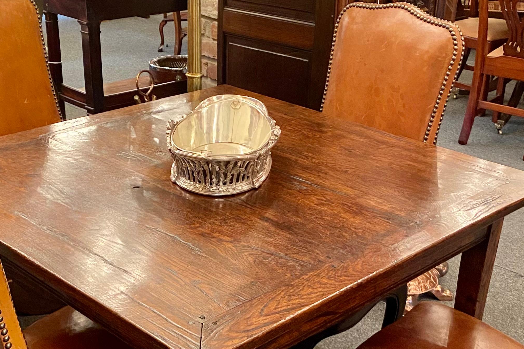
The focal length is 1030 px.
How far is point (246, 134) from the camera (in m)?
2.22
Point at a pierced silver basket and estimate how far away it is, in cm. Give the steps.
Pixel: (222, 146)
Edges: (171, 172), (273, 120)
Size in pixels = sqrt((273 - 171)^2 + (172 - 120)^2) = 114 px
Physical size ≈ 24.0 cm
Depth = focal length * physical size / size in pixels = 1030 * 24.0 / 114 = 216.8 cm
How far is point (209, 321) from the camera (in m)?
1.60
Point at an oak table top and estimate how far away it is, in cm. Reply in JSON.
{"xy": [236, 259], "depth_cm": 176.9}
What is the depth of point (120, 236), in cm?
182.4
